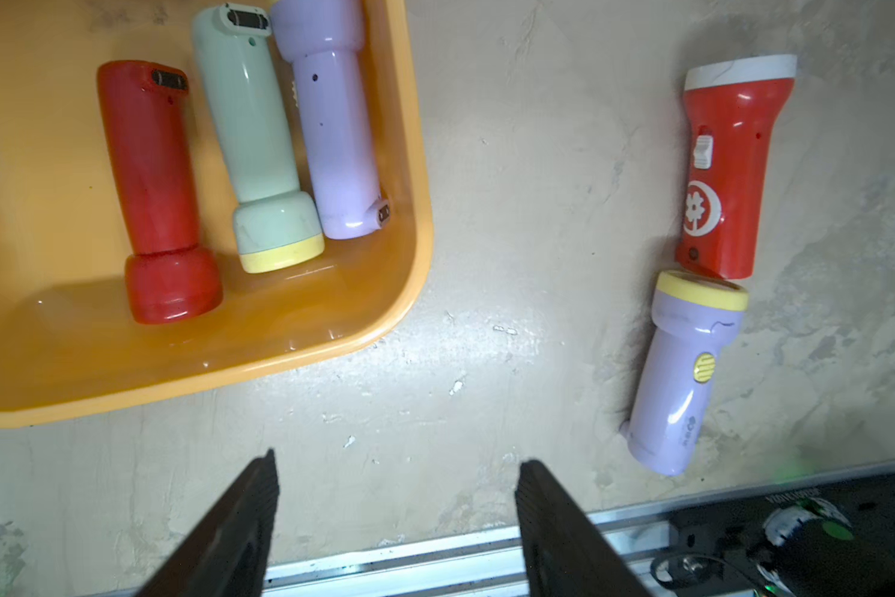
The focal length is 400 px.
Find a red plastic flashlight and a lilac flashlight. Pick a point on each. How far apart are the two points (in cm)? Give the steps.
Red plastic flashlight: pixel (172, 272), depth ~ 20.7 cm
Lilac flashlight: pixel (697, 305), depth ~ 24.1 cm
Difference across the image ~ 29.4 cm
Depth difference = 24.1 - 20.7 = 3.4 cm
Distance = sqrt(difference across the image**2 + depth difference**2) = sqrt(29.4**2 + 3.4**2) = 29.6 cm
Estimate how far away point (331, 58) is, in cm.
19.8
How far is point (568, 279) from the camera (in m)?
0.267
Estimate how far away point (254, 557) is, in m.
0.086
